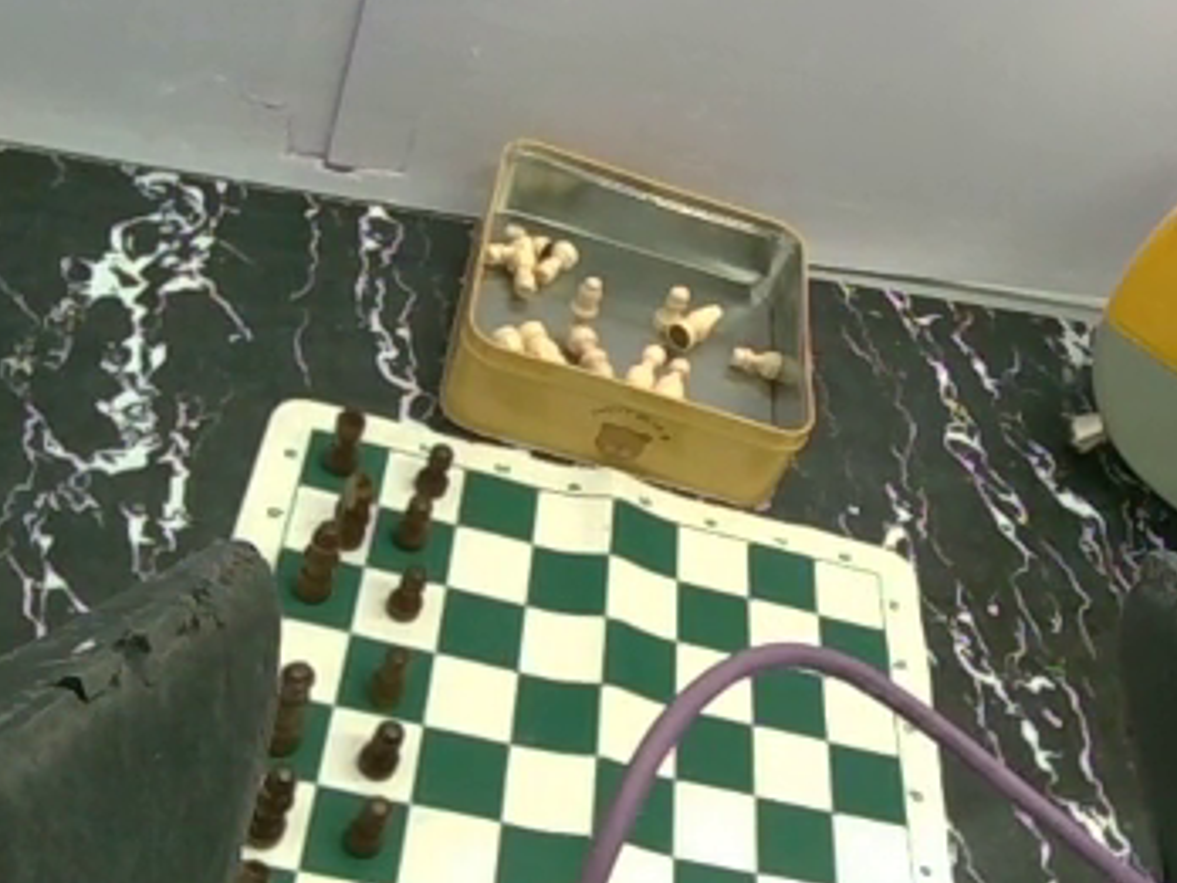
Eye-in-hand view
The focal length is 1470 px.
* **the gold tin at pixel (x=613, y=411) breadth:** 19.6 cm
